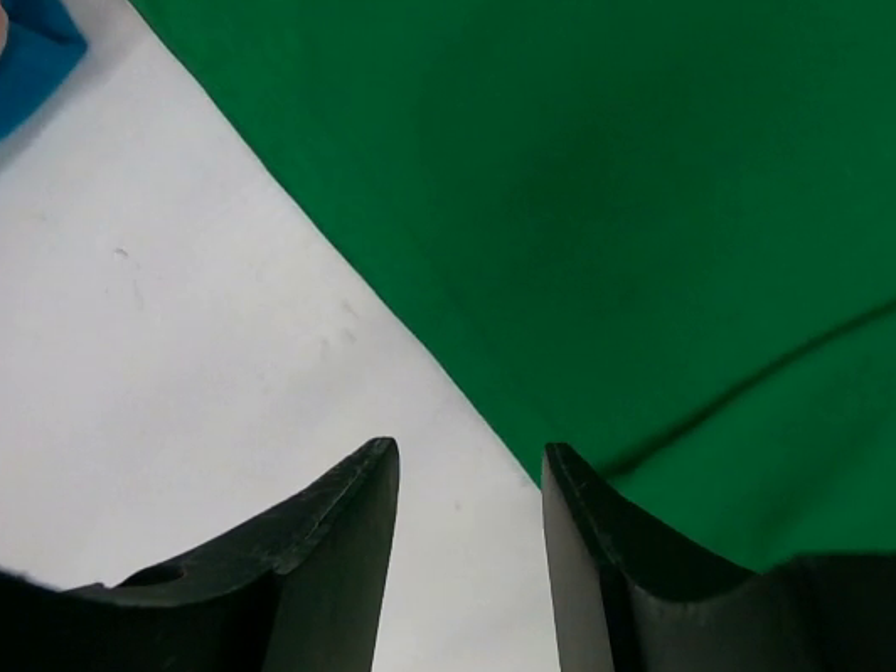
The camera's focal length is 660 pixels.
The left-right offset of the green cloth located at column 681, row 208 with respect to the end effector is 63 mm right.
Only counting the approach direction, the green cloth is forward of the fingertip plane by 87 mm.
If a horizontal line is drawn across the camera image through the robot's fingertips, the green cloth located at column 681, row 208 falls above it.
